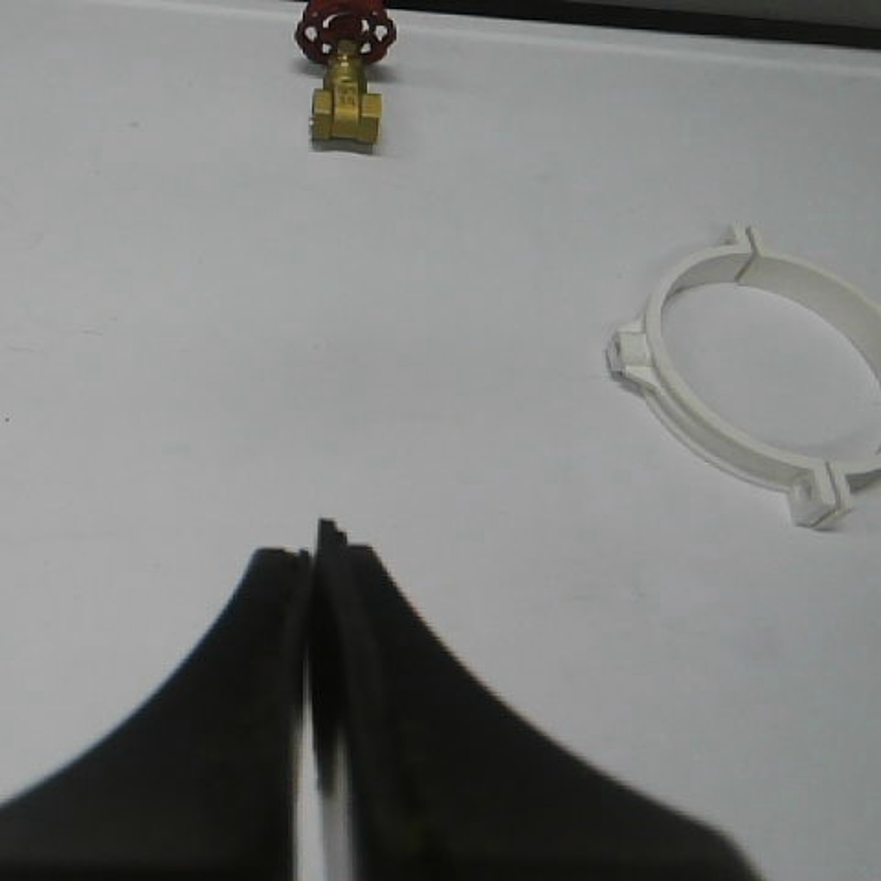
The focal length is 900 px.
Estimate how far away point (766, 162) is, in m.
0.49
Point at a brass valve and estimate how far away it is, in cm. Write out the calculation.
Position in the image: (347, 111)
Endpoints: (314, 92), (369, 92)
Apparent span = 369 − 314 = 55 px
True span ≈ 2.8 cm
Distance = focal length × true span ÷ apparent span = 900 × 2.8 ÷ 55 = 45.8 cm
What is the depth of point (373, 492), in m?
0.36
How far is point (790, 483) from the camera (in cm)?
36.9
